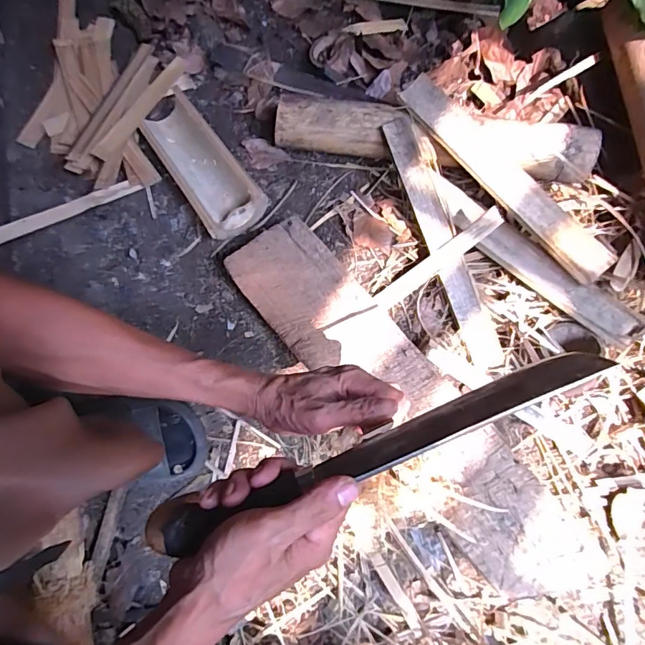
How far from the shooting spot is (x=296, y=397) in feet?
1.202

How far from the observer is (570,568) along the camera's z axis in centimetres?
50.0

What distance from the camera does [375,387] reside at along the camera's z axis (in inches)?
14.34

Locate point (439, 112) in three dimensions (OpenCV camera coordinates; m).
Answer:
(0.157, -0.281, 0.616)

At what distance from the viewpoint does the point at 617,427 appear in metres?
0.587

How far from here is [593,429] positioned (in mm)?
588

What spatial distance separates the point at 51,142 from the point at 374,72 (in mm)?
499

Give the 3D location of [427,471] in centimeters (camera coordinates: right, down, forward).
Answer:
(11.9, 16.9, 52.1)

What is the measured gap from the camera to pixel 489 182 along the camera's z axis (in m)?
0.601

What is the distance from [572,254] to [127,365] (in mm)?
542

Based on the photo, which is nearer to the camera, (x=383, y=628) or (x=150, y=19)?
(x=383, y=628)

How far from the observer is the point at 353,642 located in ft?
1.737

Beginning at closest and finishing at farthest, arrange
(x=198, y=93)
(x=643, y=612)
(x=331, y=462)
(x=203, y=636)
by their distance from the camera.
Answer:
(x=203, y=636), (x=331, y=462), (x=643, y=612), (x=198, y=93)

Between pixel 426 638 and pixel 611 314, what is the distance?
0.451m

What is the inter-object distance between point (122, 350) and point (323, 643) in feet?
1.389

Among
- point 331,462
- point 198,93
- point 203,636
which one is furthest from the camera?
point 198,93

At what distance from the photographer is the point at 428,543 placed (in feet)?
1.840

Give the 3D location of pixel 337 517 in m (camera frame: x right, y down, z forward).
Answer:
(0.010, 0.121, 0.287)

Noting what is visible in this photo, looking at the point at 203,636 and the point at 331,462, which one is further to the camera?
the point at 331,462

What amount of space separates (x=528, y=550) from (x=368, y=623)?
20.3 cm

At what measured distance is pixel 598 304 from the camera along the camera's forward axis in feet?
1.931

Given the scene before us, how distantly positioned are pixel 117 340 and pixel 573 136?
61.3cm
